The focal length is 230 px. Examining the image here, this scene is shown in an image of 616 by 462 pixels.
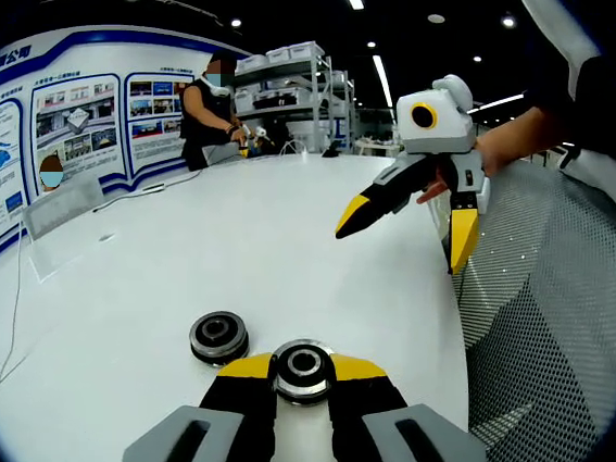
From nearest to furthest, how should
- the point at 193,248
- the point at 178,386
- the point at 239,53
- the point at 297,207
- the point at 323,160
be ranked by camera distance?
1. the point at 178,386
2. the point at 193,248
3. the point at 297,207
4. the point at 323,160
5. the point at 239,53

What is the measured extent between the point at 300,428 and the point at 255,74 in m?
2.85

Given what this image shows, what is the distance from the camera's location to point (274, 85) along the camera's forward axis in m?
3.19

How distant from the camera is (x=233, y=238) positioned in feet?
1.07

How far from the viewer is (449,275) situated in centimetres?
22.5

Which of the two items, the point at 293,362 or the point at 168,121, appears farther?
the point at 168,121

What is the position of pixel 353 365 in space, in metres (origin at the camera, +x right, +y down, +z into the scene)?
(0.021, 0.059, 0.088)

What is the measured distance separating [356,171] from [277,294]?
0.79 meters

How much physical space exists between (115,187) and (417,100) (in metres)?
2.34

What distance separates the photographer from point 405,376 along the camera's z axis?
0.394 ft

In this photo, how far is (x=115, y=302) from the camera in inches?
7.09

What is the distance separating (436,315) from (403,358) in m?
0.06

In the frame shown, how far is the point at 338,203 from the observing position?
474 mm

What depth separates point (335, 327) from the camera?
0.552 ft

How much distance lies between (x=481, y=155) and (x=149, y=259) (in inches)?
16.53

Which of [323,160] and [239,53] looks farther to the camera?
[239,53]

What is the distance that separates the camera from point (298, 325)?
0.561ft

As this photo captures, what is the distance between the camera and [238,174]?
0.91m

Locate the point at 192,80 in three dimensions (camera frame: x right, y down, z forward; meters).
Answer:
(-1.291, -1.760, 2.005)

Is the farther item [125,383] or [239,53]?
[239,53]

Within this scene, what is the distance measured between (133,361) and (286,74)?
2.89 metres

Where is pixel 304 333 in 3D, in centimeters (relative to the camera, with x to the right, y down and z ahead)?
(-0.2, 7.7, 16.3)

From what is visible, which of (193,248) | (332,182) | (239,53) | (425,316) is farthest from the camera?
(239,53)
